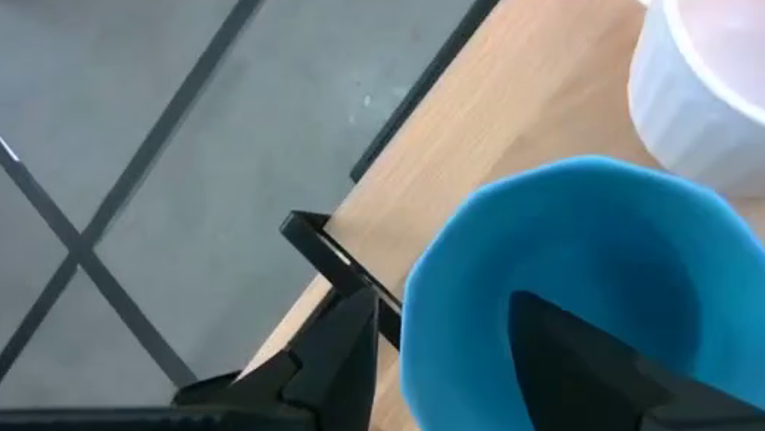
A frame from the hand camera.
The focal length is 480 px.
Q1. Quick one: in the hand's frame, is the plain white mug up or down from the tool line, and how far?
A1. 4.9 cm up

Q2. How far past the fingertips, in the pointing direction, is the plain white mug?
A2. 10.1 cm

Q3. Does the plain white mug lie on the left-hand or right-hand side of the gripper?
A3. right

